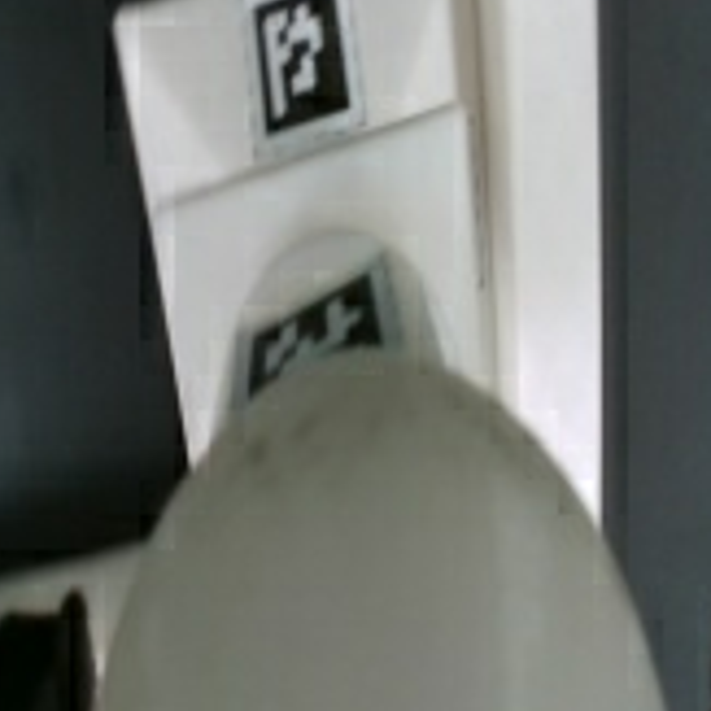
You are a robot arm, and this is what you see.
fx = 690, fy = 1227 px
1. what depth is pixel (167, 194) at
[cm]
Roughly 16.8 cm.
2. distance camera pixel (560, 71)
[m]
Around 0.152 m.
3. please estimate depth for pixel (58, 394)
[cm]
Close to 19.1 cm.
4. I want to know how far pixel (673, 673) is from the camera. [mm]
Approximately 231 mm.
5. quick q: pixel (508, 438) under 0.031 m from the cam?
No.
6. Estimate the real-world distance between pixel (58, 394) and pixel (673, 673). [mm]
My estimate is 198 mm.
